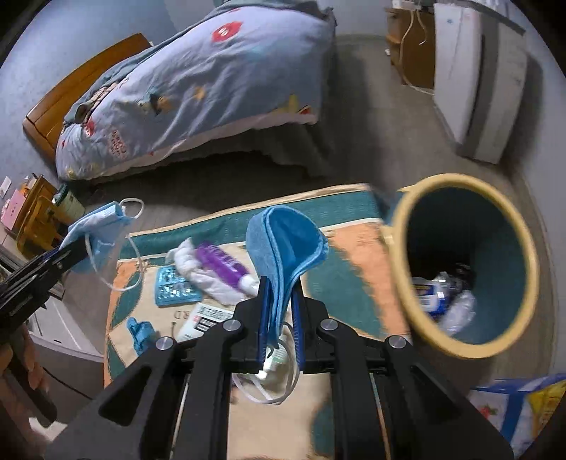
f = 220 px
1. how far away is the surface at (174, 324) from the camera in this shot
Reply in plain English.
28.2cm or so.
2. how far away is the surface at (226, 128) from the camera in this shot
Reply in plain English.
44.3cm or so.
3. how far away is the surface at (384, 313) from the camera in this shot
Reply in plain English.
21.5cm or so.
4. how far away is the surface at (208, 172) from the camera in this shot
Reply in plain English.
82.9cm or so.
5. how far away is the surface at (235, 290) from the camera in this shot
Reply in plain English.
27.6cm or so.
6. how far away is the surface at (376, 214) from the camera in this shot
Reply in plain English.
28.5cm or so.
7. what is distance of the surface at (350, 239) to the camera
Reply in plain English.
Approximately 27.5cm.
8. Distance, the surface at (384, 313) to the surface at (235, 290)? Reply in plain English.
Looks like 18.9cm.
